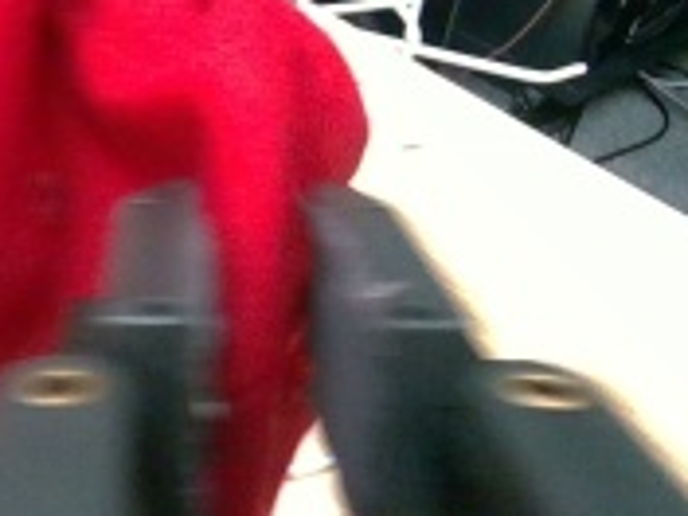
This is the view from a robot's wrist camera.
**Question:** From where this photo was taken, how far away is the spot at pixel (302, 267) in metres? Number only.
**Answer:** 0.101

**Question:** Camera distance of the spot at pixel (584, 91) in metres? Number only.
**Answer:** 2.023

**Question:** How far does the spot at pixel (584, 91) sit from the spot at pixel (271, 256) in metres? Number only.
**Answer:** 2.034

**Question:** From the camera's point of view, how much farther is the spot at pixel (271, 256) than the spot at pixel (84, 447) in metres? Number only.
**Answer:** 0.032

